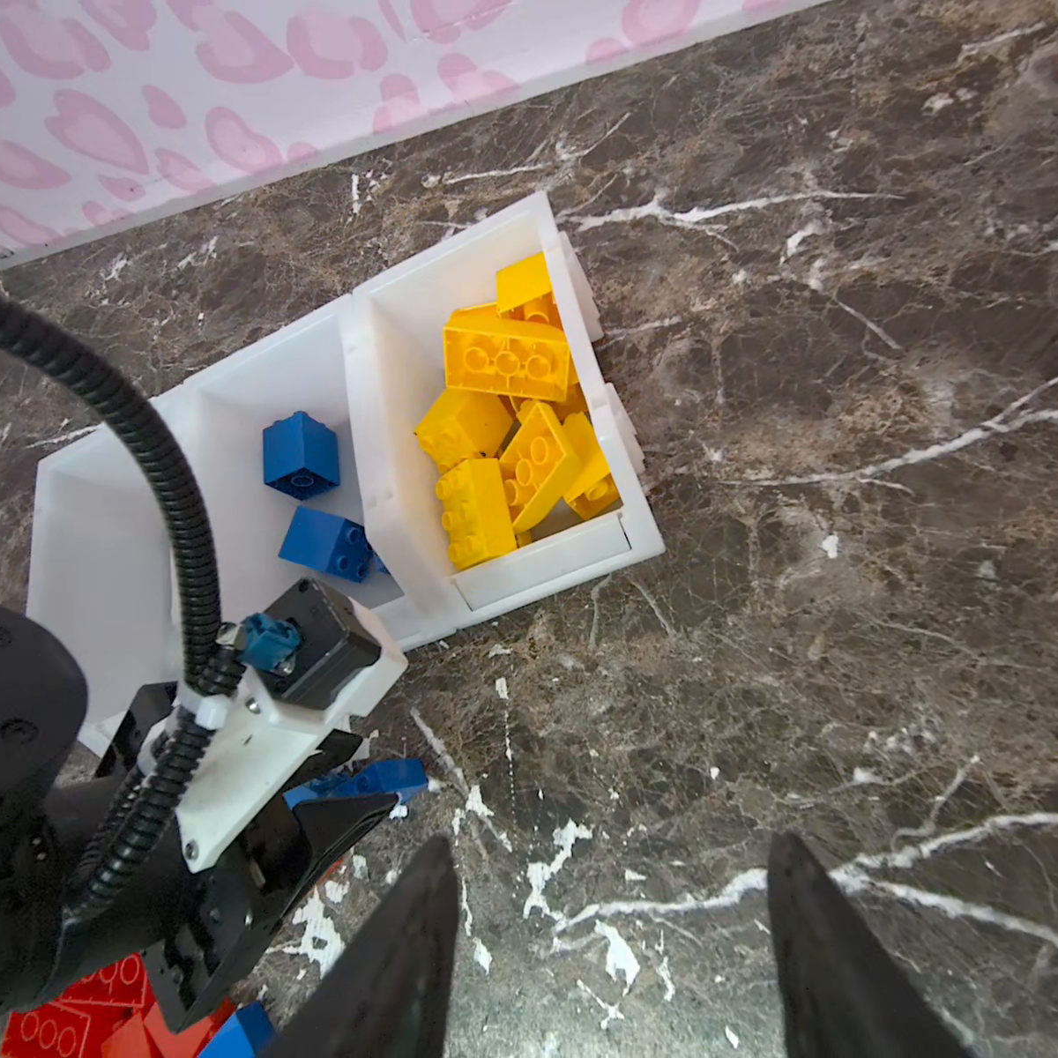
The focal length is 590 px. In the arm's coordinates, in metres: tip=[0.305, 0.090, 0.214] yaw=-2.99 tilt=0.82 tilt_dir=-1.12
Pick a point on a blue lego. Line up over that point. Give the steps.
Blue lego: pixel (303, 460)
Where the gripper would land: (739, 782)
Offset right in the picture ≈ -0.249 m
Offset up in the picture ≈ 0.170 m
Picture right, in the arm's axes = (cos(yaw), sin(yaw)) = (cos(-2.99), sin(-2.99)) = (-0.989, -0.151)
Picture up, in the arm's axes = (-sin(yaw), cos(yaw)) = (0.151, -0.989)
Move = offset right × picture right + offset up × picture up = -0.249 × (-0.989, -0.151) + 0.170 × (0.151, -0.989) = (0.272, -0.131) m
New position = tip + move = (0.305, 0.090) + (0.272, -0.131) = (0.577, -0.041) m
Distance to move = √(0.272² + (-0.131)²) = 0.302 m
Lined up before the move (within 0.02 m)? 0.302 ≥ 0.02, so no
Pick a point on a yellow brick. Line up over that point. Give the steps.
Yellow brick: pixel (467, 490)
Where the gripper would land: (739, 782)
Offset right in the picture ≈ -0.120 m
Offset up in the picture ≈ 0.129 m
Picture right, in the arm's axes = (cos(yaw), sin(yaw)) = (cos(-2.99), sin(-2.99)) = (-0.989, -0.151)
Picture up, in the arm's axes = (-sin(yaw), cos(yaw)) = (0.151, -0.989)
Move = offset right × picture right + offset up × picture up = -0.120 × (-0.989, -0.151) + 0.129 × (0.151, -0.989) = (0.138, -0.109) m
New position = tip + move = (0.305, 0.090) + (0.138, -0.109) = (0.443, -0.019) m
Distance to move = √(0.138² + (-0.109)²) = 0.176 m
Lined up before the move (within 0.02 m)? 0.176 ≥ 0.02, so no
